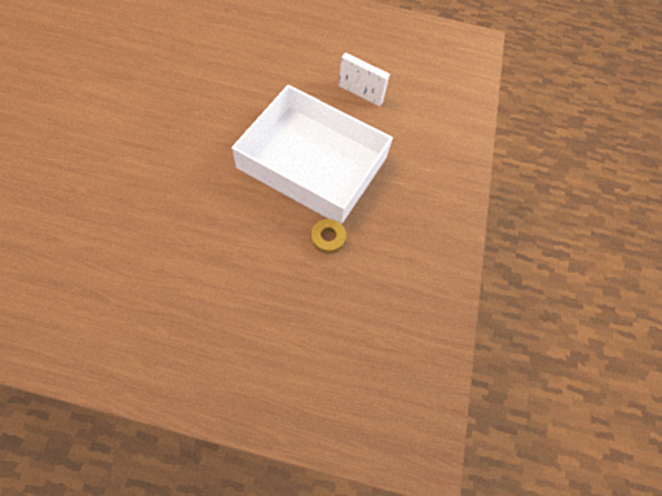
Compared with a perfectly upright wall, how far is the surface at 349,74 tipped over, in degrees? 0
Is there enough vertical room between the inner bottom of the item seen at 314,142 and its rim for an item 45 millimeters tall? Yes.
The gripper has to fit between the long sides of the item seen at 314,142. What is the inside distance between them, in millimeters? 201
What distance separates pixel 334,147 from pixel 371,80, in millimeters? 181
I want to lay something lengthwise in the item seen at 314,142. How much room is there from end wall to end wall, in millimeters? 256
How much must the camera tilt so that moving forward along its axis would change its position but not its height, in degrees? 64
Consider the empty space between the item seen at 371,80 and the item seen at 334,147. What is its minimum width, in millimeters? 126
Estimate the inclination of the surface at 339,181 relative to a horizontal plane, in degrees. 0
